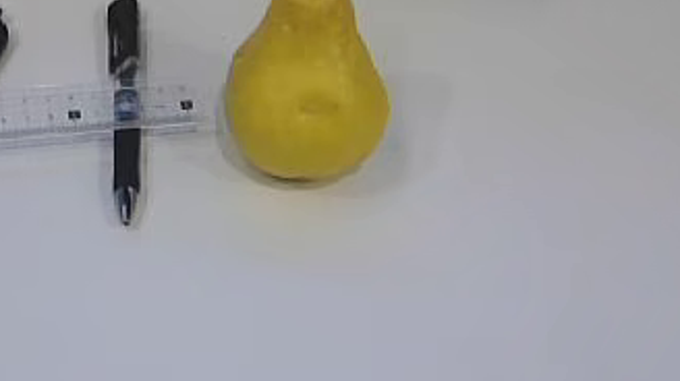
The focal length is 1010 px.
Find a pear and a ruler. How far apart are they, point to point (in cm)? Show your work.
Pear: at (305, 94), depth ~ 40.4 cm
Ruler: at (38, 114), depth ~ 44.1 cm
Difference across the image ~ 11.4 cm
Depth difference = 44.1 - 40.4 = 3.7 cm
Straight-line distance = sqrt(difference across the image**2 + depth difference**2) = sqrt(11.4**2 + 3.7**2) = 12.0 cm
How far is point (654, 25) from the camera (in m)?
0.540
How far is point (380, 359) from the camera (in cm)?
39.3
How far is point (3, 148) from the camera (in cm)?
43.9
